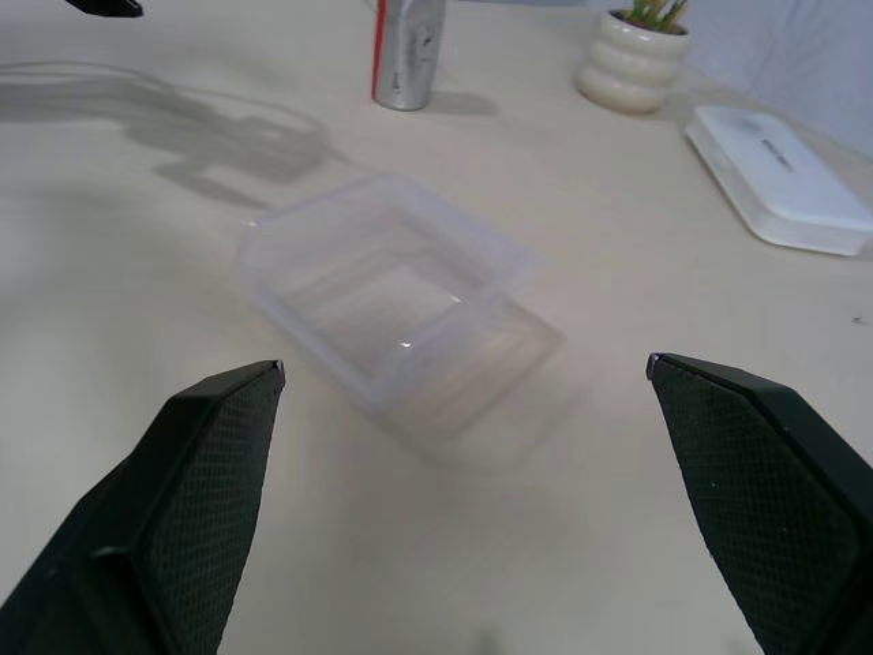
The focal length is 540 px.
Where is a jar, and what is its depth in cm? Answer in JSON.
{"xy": [408, 51], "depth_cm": 43.1}
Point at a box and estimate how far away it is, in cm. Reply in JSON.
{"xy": [389, 307], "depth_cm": 27.7}
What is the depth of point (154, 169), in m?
0.332
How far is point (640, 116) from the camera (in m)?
0.560
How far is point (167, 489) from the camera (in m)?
0.060
